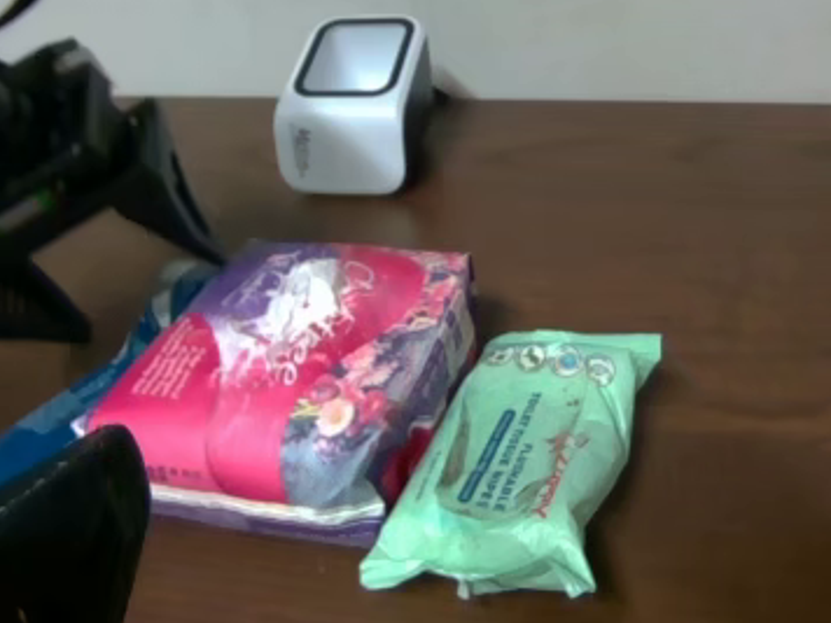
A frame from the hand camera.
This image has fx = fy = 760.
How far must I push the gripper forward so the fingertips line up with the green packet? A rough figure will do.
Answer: 133 mm more.
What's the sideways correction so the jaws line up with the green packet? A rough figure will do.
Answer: About 3 mm to the right.
